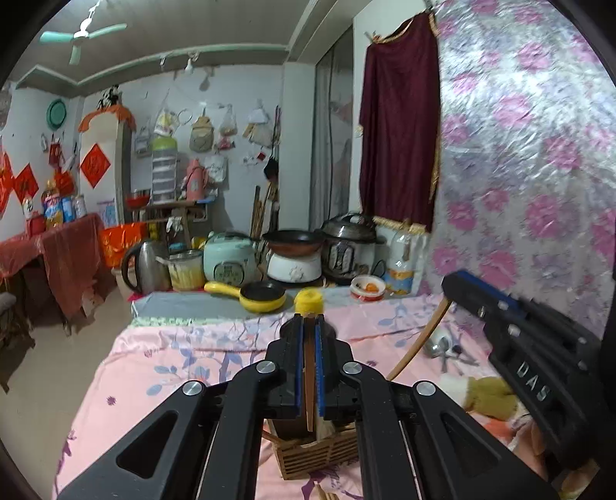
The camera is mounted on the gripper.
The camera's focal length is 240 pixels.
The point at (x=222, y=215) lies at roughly 2.28 m from the camera.
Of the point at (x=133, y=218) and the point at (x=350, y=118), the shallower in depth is the point at (x=133, y=218).
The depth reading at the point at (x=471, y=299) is 0.11 m.
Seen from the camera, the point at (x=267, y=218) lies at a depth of 2.35 m.
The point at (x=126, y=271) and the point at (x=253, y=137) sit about 1.86 m from each other.
